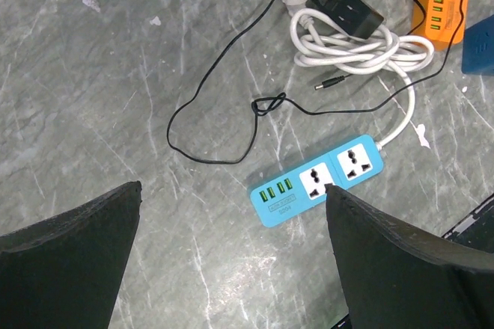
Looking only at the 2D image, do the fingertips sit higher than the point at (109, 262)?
yes

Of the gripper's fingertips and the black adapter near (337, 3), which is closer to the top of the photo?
the black adapter near (337, 3)

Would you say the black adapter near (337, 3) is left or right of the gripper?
right

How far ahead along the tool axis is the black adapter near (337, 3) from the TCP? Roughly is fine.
0.26 m

